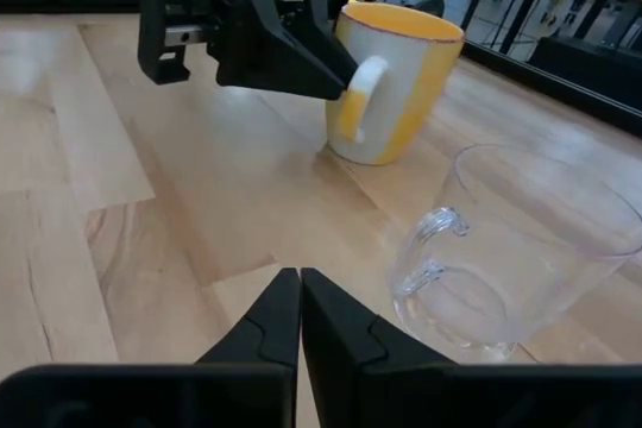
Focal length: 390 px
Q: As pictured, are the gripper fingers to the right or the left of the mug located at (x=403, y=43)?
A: left
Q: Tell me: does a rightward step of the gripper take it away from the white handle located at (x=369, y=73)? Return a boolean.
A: False
